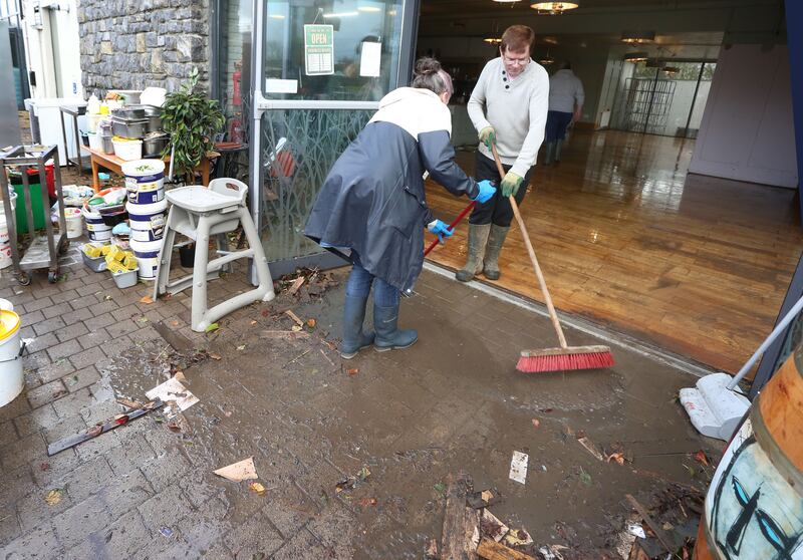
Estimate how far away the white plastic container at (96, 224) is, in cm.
418.2
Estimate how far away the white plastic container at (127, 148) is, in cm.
435.0
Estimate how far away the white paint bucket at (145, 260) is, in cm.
387.9
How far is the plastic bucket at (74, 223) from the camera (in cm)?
476.8
